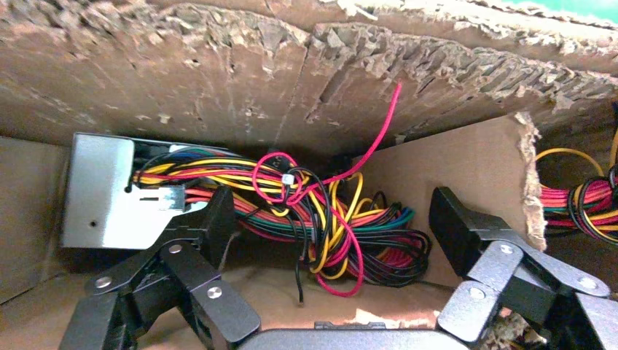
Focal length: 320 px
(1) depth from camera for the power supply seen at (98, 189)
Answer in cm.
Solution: 19.0 centimetres
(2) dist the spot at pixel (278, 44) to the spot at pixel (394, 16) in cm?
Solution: 3.7 centimetres
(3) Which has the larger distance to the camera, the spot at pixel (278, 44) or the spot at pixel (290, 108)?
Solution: the spot at pixel (290, 108)
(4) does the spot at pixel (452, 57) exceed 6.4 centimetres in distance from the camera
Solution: yes
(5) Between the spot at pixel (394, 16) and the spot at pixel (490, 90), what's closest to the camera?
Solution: the spot at pixel (394, 16)
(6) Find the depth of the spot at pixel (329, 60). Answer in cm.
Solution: 11.1 centimetres
